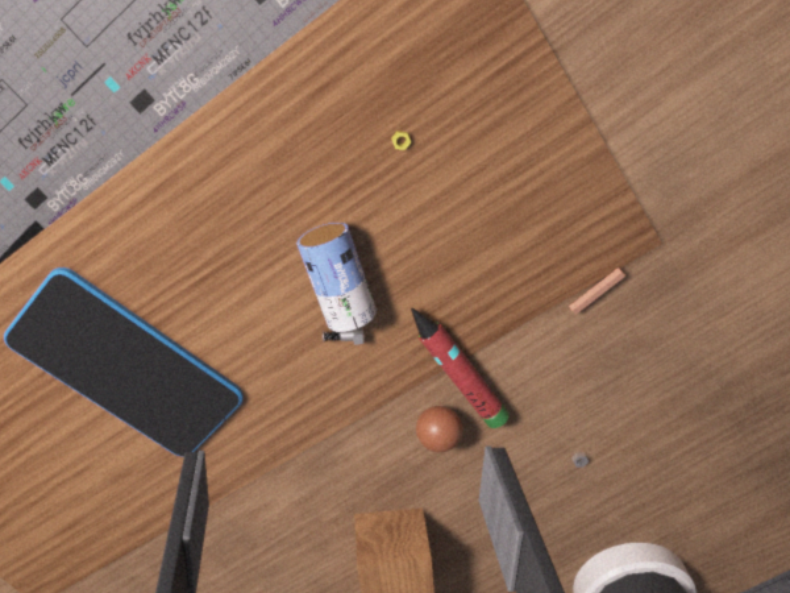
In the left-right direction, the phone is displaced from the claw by 5.2 in to the left.
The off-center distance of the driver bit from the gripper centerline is 7.2 in to the right.
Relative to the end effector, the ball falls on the right.
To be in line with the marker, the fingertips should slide 3.9 in to the right.
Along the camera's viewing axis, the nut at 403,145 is 17.3 in out.
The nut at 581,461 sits 17.2 in from the gripper's fingertips.
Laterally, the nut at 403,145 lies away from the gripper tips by 2.1 in to the right.
